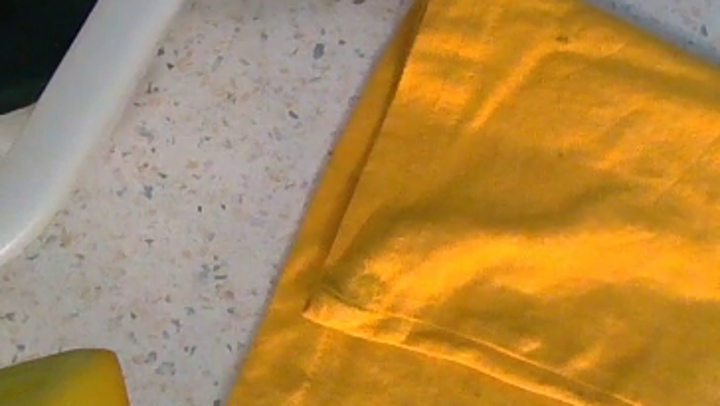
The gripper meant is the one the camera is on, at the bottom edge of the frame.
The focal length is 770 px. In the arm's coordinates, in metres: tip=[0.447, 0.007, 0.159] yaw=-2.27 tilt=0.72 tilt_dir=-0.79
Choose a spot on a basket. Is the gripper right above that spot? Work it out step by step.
Basket: at (155, 16)
Spot straight below the gripper: (387, 343)
Gap right in the picture ≈ -0.047 m
Gap up in the picture ≈ 0.062 m
Picture right, in the arm's axes = (cos(yaw), sin(yaw)) = (cos(-2.27), sin(-2.27)) = (-0.644, -0.765)
Picture up, in the arm's axes = (-sin(yaw), cos(yaw)) = (0.765, -0.644)
Move = gap right * picture right + gap up * picture up = -0.047 * (-0.644, -0.765) + 0.062 * (0.765, -0.644) = (0.078, -0.004) m
Target = tip + move = (0.447, 0.007) + (0.078, -0.004) = (0.525, 0.003) m
Distance to move = sqrt(0.078^2 + (-0.004)^2) = 0.078 m
Lined up (within 0.02 m)? 0.078 >= 0.02, so no
